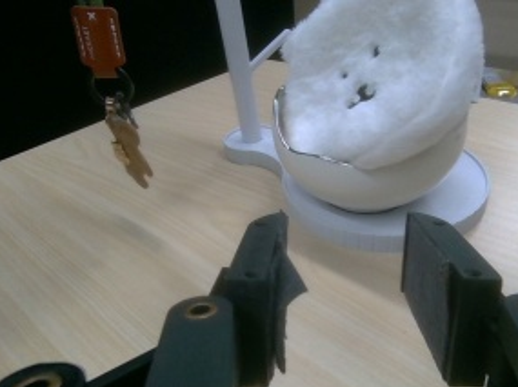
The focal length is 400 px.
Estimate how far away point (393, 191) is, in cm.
24.7
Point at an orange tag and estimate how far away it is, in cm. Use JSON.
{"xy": [95, 20], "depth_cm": 22.1}
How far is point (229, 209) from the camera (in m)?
0.326
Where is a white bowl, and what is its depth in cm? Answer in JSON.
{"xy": [360, 189], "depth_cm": 24.4}
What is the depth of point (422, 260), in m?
0.092
